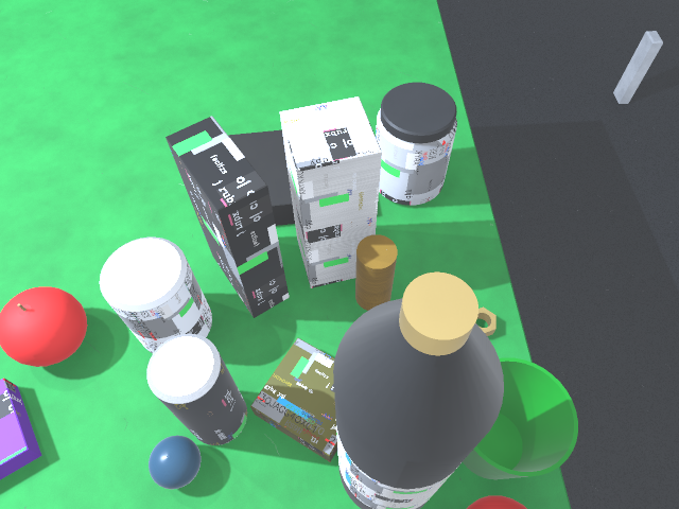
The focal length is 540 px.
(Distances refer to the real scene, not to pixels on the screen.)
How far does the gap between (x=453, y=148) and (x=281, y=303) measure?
29.7 centimetres

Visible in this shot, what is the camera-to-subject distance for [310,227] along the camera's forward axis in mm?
477

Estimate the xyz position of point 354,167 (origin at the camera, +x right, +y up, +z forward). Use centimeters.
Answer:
(1.2, 6.9, 42.5)

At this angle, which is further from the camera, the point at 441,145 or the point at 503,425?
the point at 441,145

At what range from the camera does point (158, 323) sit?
0.464 m

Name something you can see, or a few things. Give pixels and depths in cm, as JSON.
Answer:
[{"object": "ball", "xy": [174, 462], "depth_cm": 43.9}, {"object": "box", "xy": [302, 399], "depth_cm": 48.0}, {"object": "can", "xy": [155, 292], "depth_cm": 44.5}]

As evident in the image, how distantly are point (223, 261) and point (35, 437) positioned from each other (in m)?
0.232

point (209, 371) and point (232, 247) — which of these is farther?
point (232, 247)

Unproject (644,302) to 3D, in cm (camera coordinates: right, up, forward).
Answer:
(77.9, -12.3, 137.1)

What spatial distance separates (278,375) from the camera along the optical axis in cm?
49.1

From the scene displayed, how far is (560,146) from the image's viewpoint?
166.0cm

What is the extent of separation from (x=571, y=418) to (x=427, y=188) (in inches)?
11.29

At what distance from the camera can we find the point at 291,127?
1.419 feet

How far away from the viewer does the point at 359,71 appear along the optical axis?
2.475 feet

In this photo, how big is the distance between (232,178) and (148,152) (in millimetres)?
318

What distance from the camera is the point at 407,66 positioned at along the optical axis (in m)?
0.759

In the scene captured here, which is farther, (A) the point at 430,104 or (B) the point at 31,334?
(A) the point at 430,104

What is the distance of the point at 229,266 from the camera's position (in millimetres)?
507
